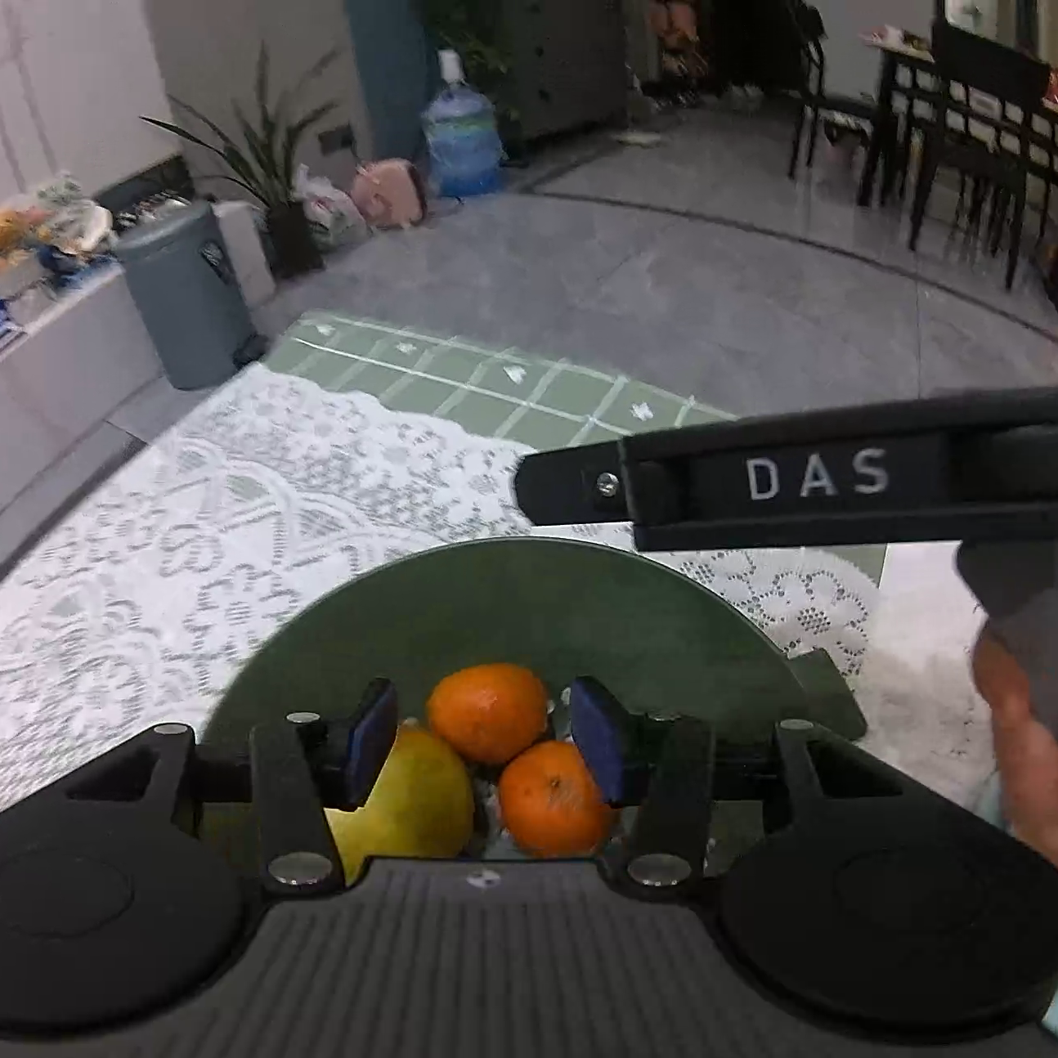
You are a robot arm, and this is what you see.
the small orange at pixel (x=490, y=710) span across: 4.3 centimetres.
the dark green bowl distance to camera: 22.4 centimetres.
